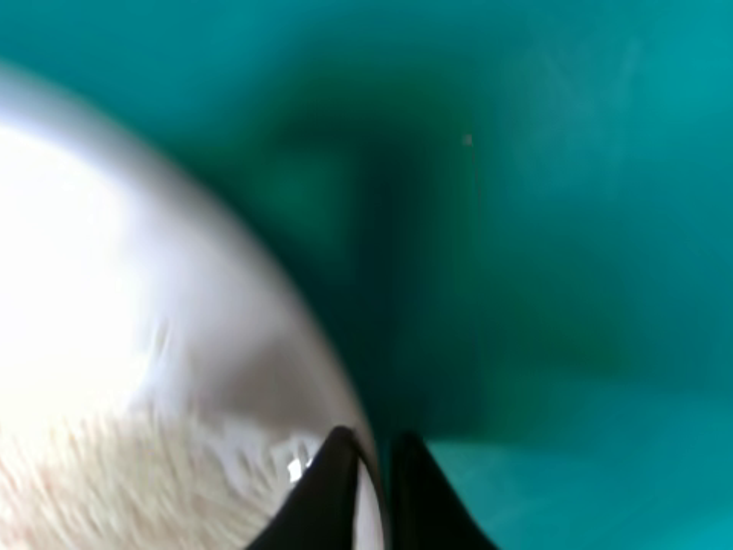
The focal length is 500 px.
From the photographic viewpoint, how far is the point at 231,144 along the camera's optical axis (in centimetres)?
9.7

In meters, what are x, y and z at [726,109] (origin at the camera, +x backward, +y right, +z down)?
(-0.086, 0.064, -0.029)

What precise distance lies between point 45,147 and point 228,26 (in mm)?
43

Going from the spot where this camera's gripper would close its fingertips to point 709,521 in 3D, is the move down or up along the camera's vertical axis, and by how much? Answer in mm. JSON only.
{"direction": "down", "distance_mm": 18}

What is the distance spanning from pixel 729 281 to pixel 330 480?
8.2 centimetres

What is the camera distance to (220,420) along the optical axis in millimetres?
105

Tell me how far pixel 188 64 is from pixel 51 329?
0.198ft

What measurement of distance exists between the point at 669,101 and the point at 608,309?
1.54 inches

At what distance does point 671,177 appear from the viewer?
0.292 feet

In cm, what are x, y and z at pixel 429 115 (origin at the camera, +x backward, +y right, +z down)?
(-9.1, 1.2, -2.9)

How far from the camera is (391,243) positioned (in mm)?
97

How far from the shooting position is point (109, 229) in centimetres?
9.8

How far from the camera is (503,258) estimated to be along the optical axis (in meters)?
0.095

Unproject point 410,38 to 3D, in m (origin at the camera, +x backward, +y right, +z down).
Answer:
(-0.089, 0.008, -0.043)

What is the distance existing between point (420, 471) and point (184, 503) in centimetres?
6.5

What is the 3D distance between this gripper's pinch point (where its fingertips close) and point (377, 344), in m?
0.021

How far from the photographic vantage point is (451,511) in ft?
0.204

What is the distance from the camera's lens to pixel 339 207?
0.316 ft

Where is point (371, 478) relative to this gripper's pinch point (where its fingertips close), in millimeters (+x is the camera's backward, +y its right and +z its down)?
(-10, 0, 9)

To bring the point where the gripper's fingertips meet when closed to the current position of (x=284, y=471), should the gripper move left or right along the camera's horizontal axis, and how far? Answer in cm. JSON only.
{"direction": "left", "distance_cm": 1.8}

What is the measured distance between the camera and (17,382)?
0.347ft
